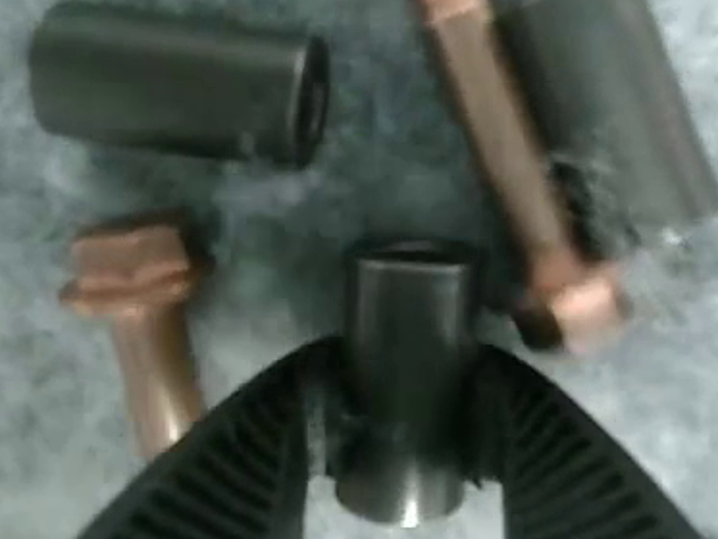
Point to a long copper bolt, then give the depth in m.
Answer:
(470, 72), 0.107 m

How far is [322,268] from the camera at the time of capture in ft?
0.406

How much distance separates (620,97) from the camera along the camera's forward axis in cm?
10.0

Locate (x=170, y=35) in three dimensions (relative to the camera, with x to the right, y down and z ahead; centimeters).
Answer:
(-2.3, -2.9, 10.7)

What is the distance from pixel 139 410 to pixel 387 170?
0.156 ft

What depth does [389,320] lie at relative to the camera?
0.106 meters

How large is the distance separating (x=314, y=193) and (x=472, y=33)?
0.104 ft

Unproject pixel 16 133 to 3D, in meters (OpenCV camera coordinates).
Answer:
(-0.047, -0.019, 0.126)

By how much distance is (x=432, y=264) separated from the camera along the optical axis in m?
0.104

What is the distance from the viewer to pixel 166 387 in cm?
12.3

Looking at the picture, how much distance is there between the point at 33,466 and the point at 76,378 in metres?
0.016

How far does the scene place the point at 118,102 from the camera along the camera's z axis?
0.108 meters

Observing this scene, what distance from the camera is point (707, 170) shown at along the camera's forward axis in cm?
10.4

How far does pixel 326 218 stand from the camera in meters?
0.122

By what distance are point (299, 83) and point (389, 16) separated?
0.019 meters

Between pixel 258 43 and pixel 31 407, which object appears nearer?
pixel 258 43

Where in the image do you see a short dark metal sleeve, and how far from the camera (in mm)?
(407, 310), 105 mm

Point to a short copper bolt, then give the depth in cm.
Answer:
(139, 324), 12.0 cm
